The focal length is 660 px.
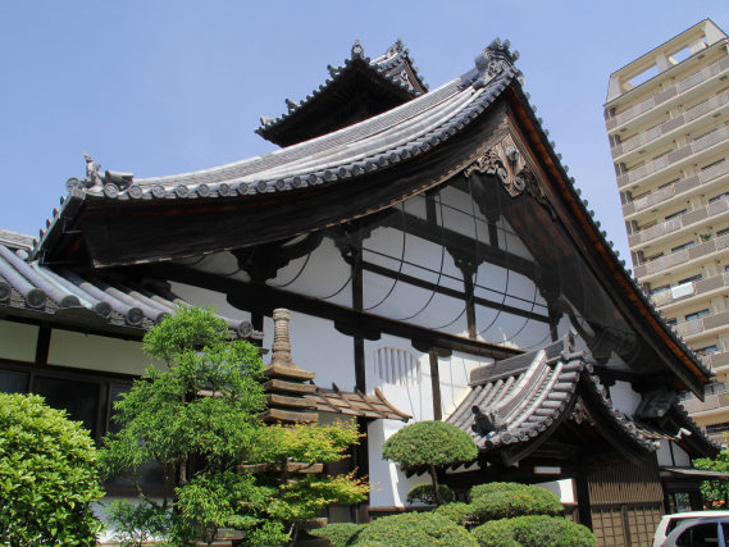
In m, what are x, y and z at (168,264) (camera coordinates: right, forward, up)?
(-2.68, 9.09, 0.12)

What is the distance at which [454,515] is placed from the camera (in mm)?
8681

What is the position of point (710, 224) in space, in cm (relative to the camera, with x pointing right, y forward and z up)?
(2520, 4756, 355)

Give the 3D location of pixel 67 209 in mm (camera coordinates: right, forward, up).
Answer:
(-3129, 7015, 675)

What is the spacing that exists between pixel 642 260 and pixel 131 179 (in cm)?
5108

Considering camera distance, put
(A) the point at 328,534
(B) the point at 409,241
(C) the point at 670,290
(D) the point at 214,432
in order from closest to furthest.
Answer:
1. (D) the point at 214,432
2. (A) the point at 328,534
3. (B) the point at 409,241
4. (C) the point at 670,290

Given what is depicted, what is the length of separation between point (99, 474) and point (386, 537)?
2.74 m

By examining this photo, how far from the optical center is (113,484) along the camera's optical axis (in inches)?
288

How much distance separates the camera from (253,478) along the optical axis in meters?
5.95

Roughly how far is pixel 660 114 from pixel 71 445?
55.5 m

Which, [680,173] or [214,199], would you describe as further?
[680,173]

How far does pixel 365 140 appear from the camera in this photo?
39.2 ft

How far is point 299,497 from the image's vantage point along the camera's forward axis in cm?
659

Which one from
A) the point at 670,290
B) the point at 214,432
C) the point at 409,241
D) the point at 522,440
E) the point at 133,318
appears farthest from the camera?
the point at 670,290

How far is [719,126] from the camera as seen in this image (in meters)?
48.5

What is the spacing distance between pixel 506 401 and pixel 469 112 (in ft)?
16.3

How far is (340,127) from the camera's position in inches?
709

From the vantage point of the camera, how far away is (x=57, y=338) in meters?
7.34

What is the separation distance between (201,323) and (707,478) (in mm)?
15911

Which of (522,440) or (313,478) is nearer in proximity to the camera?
(313,478)

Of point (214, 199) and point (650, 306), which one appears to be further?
point (650, 306)

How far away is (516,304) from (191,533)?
1023 centimetres

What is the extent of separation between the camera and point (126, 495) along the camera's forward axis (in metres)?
7.34
